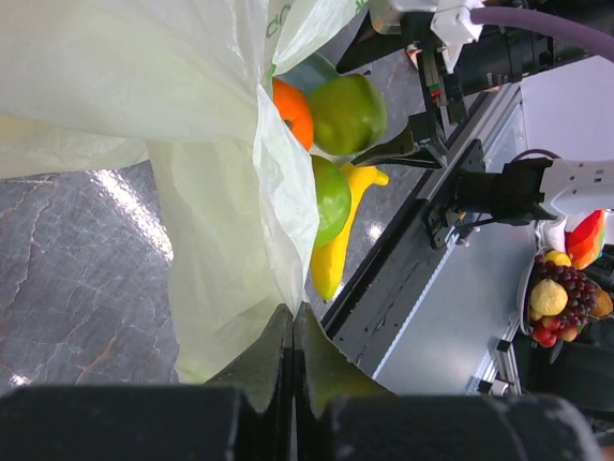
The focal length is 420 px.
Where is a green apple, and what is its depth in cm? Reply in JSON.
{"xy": [348, 106], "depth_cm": 36.1}
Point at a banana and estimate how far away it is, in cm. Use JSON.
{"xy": [327, 265], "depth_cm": 41.1}
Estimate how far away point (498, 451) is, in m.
0.031
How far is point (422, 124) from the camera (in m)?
0.273
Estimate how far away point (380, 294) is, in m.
0.567
